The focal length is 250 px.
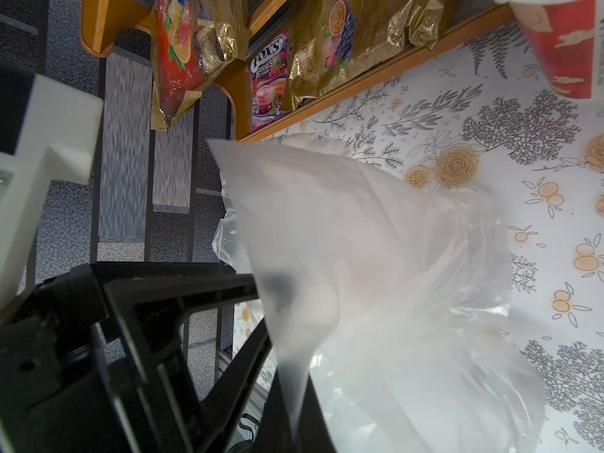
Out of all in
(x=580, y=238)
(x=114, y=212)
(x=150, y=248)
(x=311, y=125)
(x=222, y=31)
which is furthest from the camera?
(x=150, y=248)

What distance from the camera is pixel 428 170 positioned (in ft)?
0.993

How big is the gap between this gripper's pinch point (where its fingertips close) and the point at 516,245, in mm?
254

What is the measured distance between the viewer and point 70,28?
43.3 cm

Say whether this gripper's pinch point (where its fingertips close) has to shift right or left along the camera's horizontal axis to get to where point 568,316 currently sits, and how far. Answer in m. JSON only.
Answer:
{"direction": "right", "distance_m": 0.223}

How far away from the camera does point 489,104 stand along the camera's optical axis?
264 mm

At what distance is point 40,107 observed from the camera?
0.084m

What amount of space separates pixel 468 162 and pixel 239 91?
1.535 feet

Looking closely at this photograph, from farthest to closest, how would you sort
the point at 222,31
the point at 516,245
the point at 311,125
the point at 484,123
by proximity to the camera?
the point at 311,125
the point at 222,31
the point at 484,123
the point at 516,245

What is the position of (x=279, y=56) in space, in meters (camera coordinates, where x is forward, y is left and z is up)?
(0.454, 0.041, 0.284)

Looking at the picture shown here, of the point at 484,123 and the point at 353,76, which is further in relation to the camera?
the point at 353,76

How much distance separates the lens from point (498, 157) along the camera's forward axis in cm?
25.8

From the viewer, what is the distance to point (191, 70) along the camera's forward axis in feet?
1.098

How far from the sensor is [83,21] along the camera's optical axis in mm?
367

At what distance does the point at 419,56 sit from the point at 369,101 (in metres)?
0.081

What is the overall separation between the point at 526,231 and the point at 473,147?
9.0cm

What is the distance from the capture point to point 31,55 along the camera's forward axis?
0.399 meters

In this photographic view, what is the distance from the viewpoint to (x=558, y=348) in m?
0.223

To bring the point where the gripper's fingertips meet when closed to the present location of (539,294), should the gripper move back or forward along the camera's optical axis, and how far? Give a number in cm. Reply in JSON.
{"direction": "forward", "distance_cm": 13.8}

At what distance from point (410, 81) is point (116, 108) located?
0.531 m

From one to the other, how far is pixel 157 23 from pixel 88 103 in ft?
1.282

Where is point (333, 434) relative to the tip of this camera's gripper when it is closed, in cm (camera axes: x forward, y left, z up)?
(16.6, -3.6, -14.8)

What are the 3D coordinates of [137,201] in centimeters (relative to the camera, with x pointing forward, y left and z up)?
(51.4, 34.6, 5.0)

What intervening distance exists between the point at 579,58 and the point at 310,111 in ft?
1.020

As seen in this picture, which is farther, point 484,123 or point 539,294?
point 484,123

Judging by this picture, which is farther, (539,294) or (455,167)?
(455,167)

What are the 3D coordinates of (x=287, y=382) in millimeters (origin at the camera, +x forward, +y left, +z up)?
(78, 5, -45)
